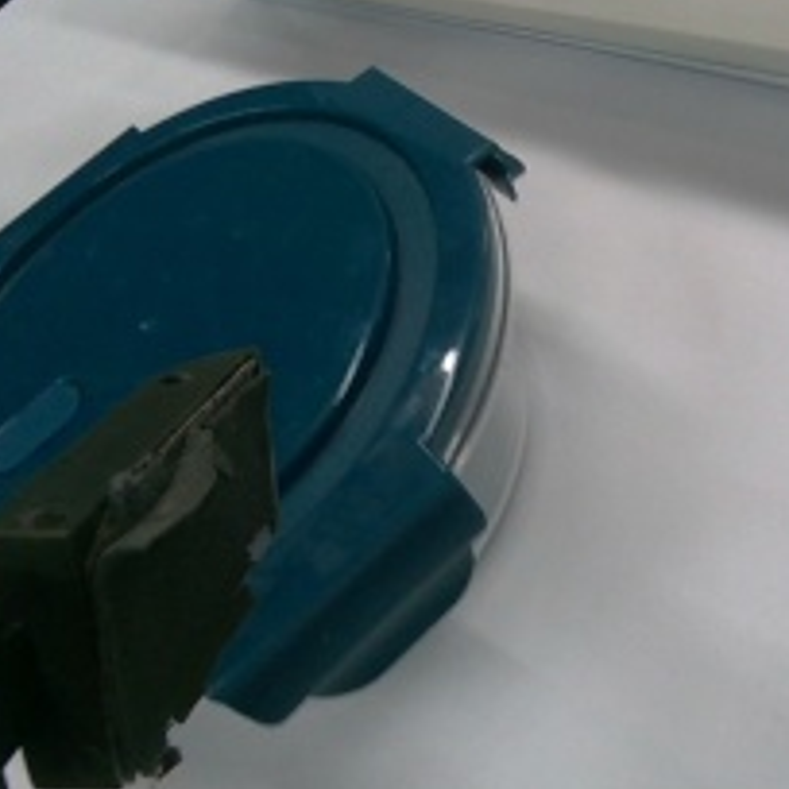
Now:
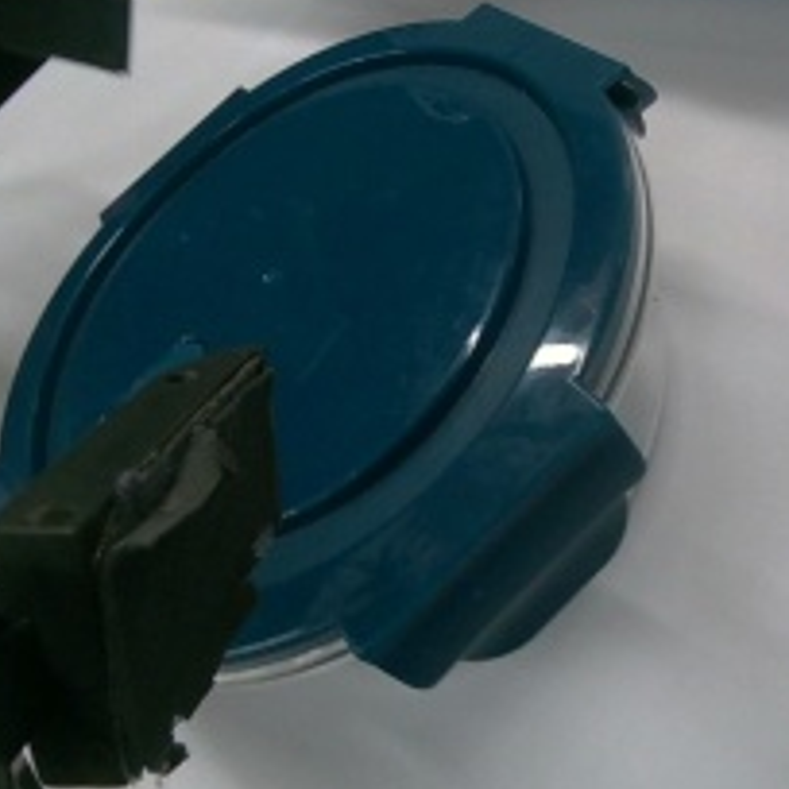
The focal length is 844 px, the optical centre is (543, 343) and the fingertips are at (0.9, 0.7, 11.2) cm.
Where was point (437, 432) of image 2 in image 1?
[301, 480]
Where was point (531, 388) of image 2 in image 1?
[384, 448]
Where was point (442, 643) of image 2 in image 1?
[292, 682]
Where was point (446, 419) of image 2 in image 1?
[307, 472]
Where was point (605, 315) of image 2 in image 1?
[457, 379]
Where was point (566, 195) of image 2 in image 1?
[430, 260]
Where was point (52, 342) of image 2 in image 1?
out of view
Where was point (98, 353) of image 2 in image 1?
out of view
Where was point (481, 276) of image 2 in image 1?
[348, 334]
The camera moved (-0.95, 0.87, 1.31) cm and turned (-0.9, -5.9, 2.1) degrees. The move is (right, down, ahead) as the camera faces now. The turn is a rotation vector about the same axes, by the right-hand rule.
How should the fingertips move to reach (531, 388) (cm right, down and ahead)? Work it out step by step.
Match in image 1: (384, 448)
Lens distortion: small
With the camera's turn undone = (384, 448) rotated by (0.9, 5.9, -2.1) degrees = (476, 437)
Parallax in x = 476 - 531 = -55 px
Pixels from centre = 476 - 543 = -67 px
Depth = (focal length · move right - pixels from centre · move ahead) / parallax = (844 · (-0.95) - (-67) · 1.31) / (-55) = (-801.8 - (-87.77)) / (-55) = -714.03 / (-55) = 13.0 cm
Right of the camera = (x - centre x) · depth / focal length = (531 - 543) · 13.0 / 844 = -0.2 cm
Down from the camera = (y - centre y) · depth / focal length = (388 - 343) · 13.0 / 844 = 0.7 cm
From the fingertips = (right, down, depth) - fingertips = (-0.2, 0.7, 13.0) - (0.9, 0.7, 11.2) = (-1.1, 0.0, 1.8) cm
If I closed now, would that point be between the fingertips? no
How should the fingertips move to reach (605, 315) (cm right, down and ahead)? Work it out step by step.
Match in image 1: (457, 379)
Lens distortion: small
With the camera's turn undone = (457, 379) rotated by (0.9, 5.9, -2.1) degrees = (545, 367)
Parallax in x = 545 - 605 = -60 px
Pixels from centre = 545 - 543 = 2 px
Depth = (focal length · move right - pixels from centre · move ahead) / parallax = (844 · (-0.95) - 2 · 1.31) / (-60) = (-801.8 - 2.62) / (-60) = -804.42 / (-60) = 13.4 cm
Right of the camera = (x - centre x) · depth / focal length = (605 - 543) · 13.4 / 844 = 1.0 cm
Down from the camera = (y - centre y) · depth / focal length = (315 - 343) · 13.4 / 844 = -0.4 cm
From the fingertips = (right, down, depth) - fingertips = (1.0, -0.4, 13.4) - (0.9, 0.7, 11.2) = (0.1, -1.1, 2.2) cm
If I closed now, would that point be between the fingertips? no
